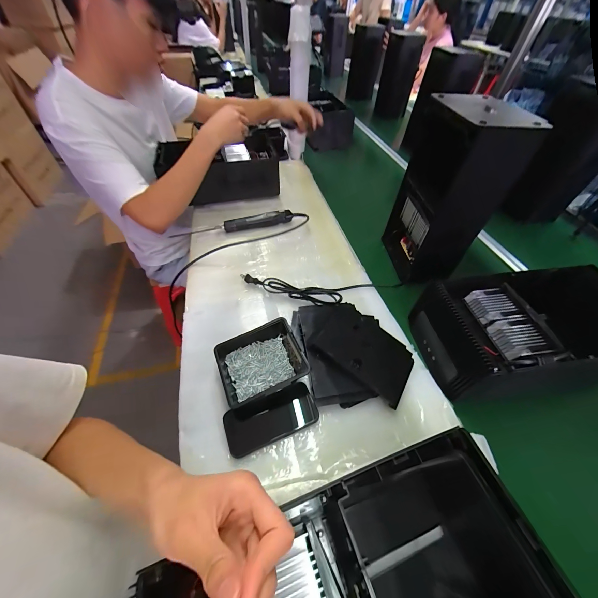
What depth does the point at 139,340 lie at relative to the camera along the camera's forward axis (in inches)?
54.50

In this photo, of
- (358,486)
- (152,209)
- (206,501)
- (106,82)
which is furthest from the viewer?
(106,82)

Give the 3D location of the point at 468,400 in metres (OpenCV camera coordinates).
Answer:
(0.314, 0.189, 0.482)

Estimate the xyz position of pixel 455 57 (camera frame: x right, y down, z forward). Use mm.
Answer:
(628, -970, 1044)

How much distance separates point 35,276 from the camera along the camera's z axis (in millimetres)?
1746

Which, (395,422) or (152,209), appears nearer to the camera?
(395,422)

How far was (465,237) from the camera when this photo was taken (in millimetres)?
591

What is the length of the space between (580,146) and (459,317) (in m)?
0.745

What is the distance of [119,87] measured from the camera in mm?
751

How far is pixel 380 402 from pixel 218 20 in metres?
2.321

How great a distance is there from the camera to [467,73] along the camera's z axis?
3.388 feet

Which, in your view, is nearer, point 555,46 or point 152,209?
point 152,209

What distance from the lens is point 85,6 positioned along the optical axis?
53.9cm

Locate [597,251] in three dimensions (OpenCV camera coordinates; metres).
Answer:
(0.988, -0.158, 0.860)

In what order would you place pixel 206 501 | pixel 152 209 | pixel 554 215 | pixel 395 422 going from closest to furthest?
pixel 206 501, pixel 395 422, pixel 152 209, pixel 554 215

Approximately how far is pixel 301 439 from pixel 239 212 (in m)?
0.686

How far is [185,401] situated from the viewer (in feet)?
1.517

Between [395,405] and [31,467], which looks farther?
[395,405]

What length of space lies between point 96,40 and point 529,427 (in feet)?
4.350

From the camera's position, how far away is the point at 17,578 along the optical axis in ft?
0.664

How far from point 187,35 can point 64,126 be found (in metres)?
1.674

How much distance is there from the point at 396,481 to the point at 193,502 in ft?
0.981

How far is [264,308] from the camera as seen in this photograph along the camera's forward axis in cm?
59.1
